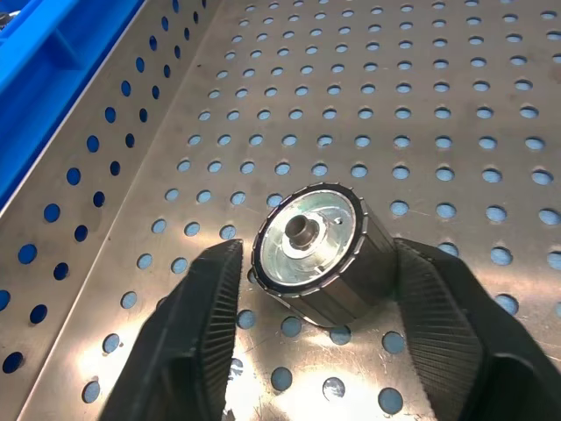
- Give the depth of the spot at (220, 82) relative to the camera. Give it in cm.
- 18.9 cm
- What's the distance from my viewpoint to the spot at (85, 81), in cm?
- 14.5 cm
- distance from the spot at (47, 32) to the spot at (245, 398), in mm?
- 146 mm
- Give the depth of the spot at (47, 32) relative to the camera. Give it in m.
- 0.127 m
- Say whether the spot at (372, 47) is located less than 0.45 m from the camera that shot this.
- Yep
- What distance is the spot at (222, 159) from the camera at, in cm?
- 15.9 cm
